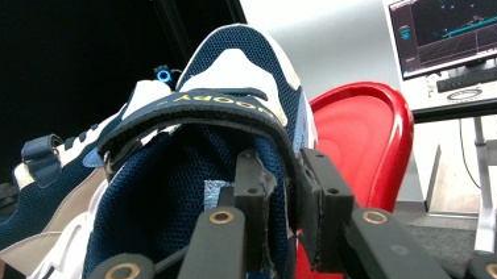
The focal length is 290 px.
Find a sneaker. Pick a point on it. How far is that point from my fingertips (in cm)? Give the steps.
Where the fingertips would meet: at (279, 171), depth ≈ 11.2 cm
Sneaker: at (59, 174), depth ≈ 23.9 cm
Ahead = object depth − fingertip depth = 23.9 − 11.2 = 12.7 cm
Right of the fingertips ≈ -17.4 cm
Down from the fingertips ≈ 1.0 cm
Straight-line distance = √(ahead² + right² + down²) = √(12.7² + (-17.4)² + 1.0²) = 21.6 cm
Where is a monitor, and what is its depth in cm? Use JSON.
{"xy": [454, 32], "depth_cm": 124.2}
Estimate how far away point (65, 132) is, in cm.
105.6
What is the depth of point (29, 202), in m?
0.228
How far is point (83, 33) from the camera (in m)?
1.116
